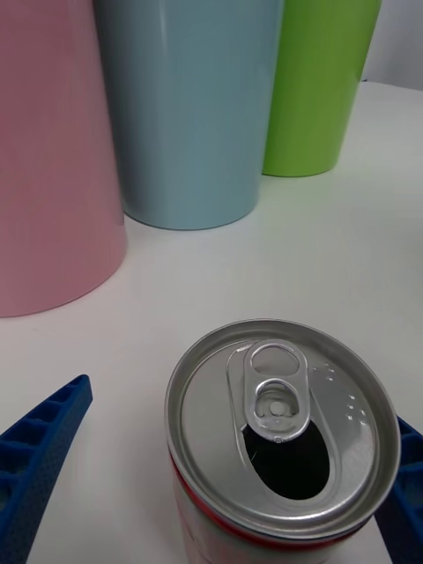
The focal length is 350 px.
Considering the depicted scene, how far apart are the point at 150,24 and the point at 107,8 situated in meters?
0.03

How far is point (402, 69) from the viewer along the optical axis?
0.91m

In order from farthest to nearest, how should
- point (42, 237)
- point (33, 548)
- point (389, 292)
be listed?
point (389, 292)
point (42, 237)
point (33, 548)

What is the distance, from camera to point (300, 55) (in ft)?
1.06

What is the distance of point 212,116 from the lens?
256 mm

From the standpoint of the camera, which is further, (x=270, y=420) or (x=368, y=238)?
(x=368, y=238)

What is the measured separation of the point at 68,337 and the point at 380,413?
0.646 feet

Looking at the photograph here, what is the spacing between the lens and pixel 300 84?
341mm

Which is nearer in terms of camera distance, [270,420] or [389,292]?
[270,420]

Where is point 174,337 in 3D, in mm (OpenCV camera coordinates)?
(-24, 35, 226)

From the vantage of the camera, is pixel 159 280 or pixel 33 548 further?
pixel 159 280

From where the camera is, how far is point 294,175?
0.41 metres

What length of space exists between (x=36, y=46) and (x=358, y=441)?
203mm

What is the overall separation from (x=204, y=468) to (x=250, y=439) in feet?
0.04

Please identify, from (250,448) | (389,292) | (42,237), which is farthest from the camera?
(389,292)

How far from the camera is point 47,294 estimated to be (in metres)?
0.23

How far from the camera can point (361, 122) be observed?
56.9 centimetres

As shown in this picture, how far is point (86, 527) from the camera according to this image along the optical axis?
0.15 m

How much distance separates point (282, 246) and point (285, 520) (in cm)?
25.5

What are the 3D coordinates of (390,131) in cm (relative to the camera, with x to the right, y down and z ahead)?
(28.4, -23.9, 53.9)

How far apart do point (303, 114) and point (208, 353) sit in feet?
1.13

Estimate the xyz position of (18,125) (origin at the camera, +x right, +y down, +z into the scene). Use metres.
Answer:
(-0.095, -0.079, 0.171)

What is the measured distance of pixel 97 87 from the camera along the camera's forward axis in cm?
20.6
